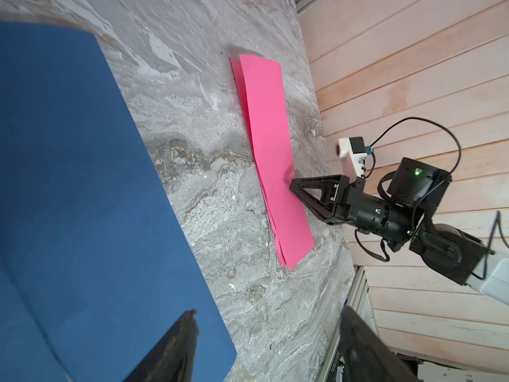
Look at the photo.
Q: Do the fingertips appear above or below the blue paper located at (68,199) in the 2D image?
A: below
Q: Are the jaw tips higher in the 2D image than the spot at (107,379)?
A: yes
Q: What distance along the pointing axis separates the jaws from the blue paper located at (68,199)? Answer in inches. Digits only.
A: 2.6
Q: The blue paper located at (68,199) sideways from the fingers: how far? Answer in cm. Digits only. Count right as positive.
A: -13.7
